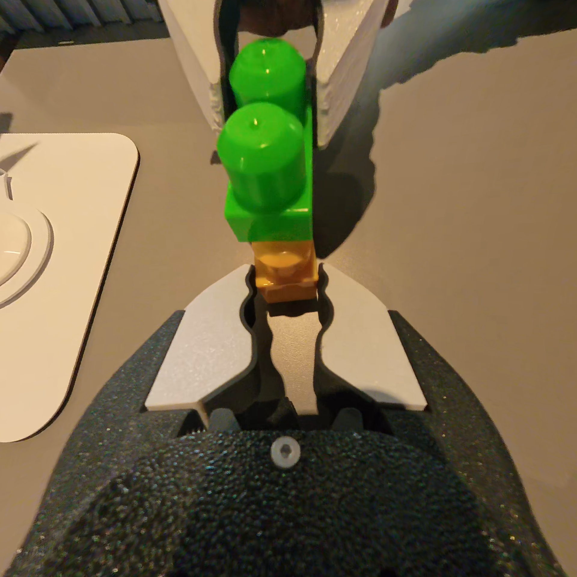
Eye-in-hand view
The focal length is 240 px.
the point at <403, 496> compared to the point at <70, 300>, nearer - the point at <403, 496>
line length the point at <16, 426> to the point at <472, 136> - 35.5 cm
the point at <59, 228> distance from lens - 17.8 cm
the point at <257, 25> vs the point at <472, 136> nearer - the point at <257, 25>
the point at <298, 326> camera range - 15.0 cm
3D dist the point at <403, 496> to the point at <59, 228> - 24.6 cm
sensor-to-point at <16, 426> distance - 14.0 cm
